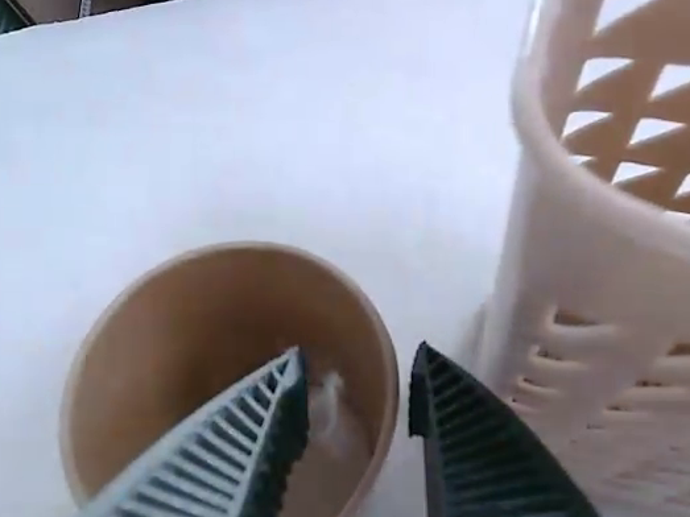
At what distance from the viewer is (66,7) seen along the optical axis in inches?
41.60

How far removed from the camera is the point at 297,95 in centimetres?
28.1

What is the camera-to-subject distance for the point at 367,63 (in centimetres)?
28.6

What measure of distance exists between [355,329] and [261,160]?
129mm

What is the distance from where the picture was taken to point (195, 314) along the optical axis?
0.17 m

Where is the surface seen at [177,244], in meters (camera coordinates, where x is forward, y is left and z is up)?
(0.249, 0.070, 0.006)

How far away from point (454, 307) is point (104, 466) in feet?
0.43

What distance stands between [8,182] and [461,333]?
215mm

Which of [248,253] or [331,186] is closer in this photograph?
[248,253]

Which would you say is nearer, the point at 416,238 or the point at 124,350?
the point at 124,350

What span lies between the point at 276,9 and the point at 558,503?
0.941 feet

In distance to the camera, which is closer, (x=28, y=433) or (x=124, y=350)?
(x=124, y=350)

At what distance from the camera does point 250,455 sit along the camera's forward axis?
100mm

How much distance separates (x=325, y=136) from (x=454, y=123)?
2.27 inches

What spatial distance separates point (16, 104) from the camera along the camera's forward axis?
0.30 metres

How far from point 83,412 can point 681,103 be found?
0.533 feet

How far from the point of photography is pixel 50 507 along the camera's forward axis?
20.4 cm

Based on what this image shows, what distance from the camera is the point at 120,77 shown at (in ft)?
0.98

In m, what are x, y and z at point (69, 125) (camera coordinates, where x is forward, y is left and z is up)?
(0.287, 0.133, 0.064)

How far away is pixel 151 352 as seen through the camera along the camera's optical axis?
0.16 metres

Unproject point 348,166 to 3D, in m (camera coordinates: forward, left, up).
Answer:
(0.258, -0.002, 0.040)
